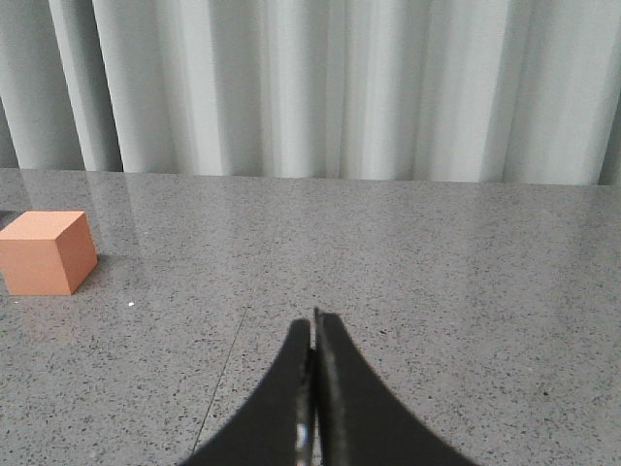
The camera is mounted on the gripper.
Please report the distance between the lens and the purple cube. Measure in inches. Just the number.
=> not in frame
Give the pixel coordinates of an orange cube.
=> (45, 251)
